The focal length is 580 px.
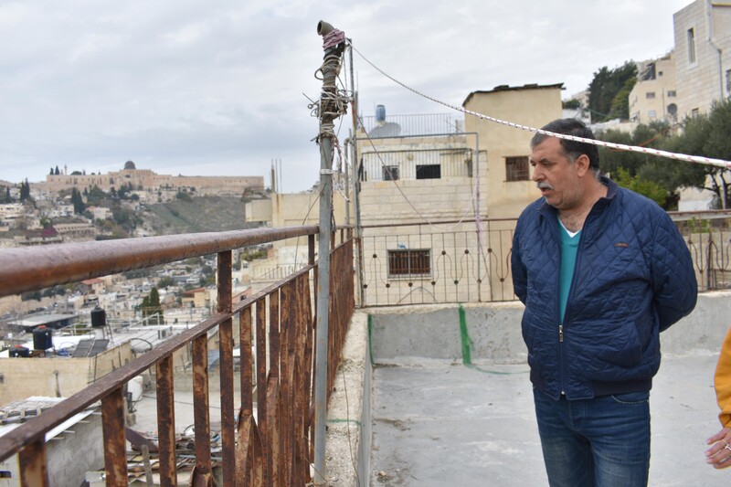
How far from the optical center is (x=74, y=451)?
1.38 metres

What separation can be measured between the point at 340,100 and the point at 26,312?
129cm

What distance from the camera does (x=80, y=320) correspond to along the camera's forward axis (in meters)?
10.3

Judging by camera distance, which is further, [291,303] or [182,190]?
[182,190]

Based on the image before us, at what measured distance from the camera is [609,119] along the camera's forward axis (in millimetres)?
65250

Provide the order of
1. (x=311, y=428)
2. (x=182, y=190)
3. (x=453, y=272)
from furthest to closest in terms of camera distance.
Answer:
(x=182, y=190) → (x=453, y=272) → (x=311, y=428)

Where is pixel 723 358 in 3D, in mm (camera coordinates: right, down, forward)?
(1197, 385, 1948)

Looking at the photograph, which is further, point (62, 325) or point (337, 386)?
point (62, 325)

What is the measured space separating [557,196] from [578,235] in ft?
0.56

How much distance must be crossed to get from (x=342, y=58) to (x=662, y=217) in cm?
138

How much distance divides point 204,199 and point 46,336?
37.1 meters

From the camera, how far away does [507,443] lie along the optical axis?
424 centimetres

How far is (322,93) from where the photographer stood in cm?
222

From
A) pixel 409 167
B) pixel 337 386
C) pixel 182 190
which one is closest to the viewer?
pixel 337 386

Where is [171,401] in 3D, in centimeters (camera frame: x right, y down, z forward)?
(-34, 27, 101)

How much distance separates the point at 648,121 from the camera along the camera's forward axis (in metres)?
56.8

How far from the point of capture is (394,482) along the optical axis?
3693 millimetres

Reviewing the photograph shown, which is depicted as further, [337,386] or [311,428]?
[337,386]

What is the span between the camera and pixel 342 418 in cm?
312

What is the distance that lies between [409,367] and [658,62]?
223 ft

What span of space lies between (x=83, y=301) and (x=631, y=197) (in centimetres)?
574

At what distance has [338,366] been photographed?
4.00 metres

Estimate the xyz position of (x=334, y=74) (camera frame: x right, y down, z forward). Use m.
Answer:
(-0.12, -0.65, 2.23)
